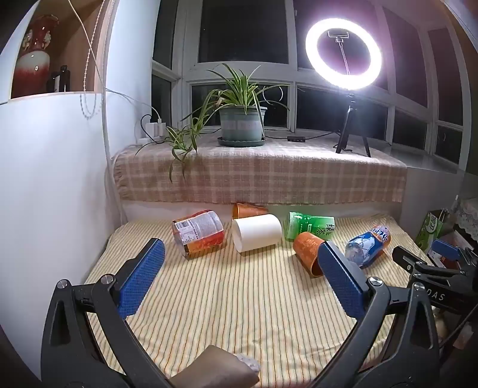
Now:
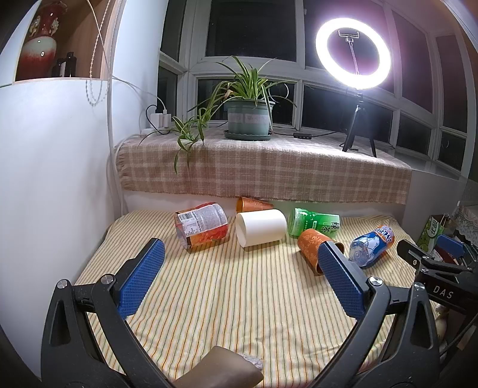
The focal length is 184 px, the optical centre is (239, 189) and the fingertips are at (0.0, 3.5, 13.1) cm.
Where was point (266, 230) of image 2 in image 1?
[261, 235]
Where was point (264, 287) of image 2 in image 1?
[261, 290]
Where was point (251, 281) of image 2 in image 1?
[248, 285]
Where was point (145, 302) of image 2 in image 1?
[147, 307]
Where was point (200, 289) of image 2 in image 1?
[198, 294]
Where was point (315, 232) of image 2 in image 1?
[310, 235]
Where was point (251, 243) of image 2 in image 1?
[247, 248]
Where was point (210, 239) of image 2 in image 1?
[207, 246]
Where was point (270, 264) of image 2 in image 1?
[266, 268]
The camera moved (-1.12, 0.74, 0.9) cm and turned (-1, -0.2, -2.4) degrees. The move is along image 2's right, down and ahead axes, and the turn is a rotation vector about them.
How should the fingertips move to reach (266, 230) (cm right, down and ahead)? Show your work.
In image 1: (261, 235)
Lens distortion: small
With the camera's turn undone = (261, 235) rotated by (1, 0.2, 2.4) degrees = (260, 233)
Shift in x = 260 - 266 = -6 px, too small to triangulate
Depth: about 36.7 cm
Right of the camera: about 5.5 cm
Down from the camera: about 8.4 cm
From the fingertips = (right, down, depth) - fingertips = (5.5, 8.4, 36.7) - (0.0, 3.5, 13.1) = (5.5, 4.9, 23.6) cm
Between the fingers? no
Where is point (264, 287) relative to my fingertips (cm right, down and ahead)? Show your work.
In image 1: (261, 290)
Lens distortion: too large to triangulate
Depth: about 28.7 cm
Right of the camera: about 4.4 cm
Down from the camera: about 17.0 cm
From the fingertips = (right, down, depth) - fingertips = (4.4, 17.0, 28.7) - (0.0, 3.5, 13.1) = (4.4, 13.5, 15.6) cm
Between the fingers? no
